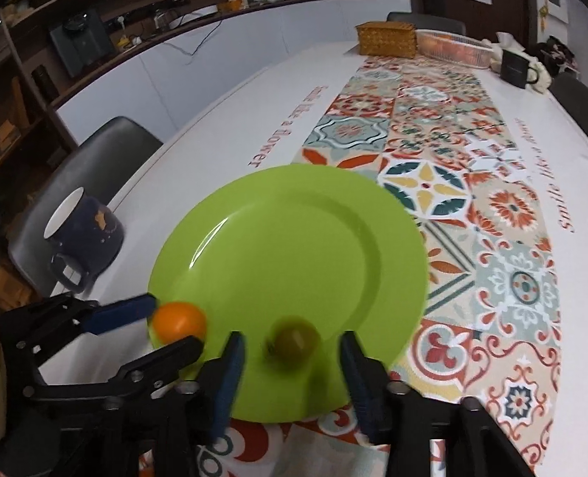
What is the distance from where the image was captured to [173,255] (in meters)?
0.216

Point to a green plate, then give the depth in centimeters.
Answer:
(288,239), 21.3 centimeters

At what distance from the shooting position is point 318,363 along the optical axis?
0.465ft

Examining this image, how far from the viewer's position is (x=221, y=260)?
215 mm

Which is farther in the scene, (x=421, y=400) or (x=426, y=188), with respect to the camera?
(x=426, y=188)

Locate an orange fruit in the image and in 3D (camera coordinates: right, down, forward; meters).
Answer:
(179, 322), at (-0.070, 0.050, 0.143)

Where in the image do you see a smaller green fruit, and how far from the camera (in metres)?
(295,339), 0.134 metres

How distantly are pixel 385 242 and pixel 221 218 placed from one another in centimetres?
14.6

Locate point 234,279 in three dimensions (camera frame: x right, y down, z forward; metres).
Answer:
(-0.047, 0.032, 0.202)

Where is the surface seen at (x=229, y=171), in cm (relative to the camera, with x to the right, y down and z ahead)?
(-7.8, -8.3, 30.9)

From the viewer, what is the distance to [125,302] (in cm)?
14.5

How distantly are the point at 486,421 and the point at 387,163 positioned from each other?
25.6 centimetres

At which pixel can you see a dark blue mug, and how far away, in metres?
[85,239], 0.221 metres

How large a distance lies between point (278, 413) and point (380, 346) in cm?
6.9

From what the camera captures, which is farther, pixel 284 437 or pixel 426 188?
pixel 426 188

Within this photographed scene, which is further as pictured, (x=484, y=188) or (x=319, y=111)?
(x=319, y=111)

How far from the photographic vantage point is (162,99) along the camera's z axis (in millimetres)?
862

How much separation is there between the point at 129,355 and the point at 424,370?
0.235 m

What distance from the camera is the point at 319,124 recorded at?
1.119 feet

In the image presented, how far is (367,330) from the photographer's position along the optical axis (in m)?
0.145

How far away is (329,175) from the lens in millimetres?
232
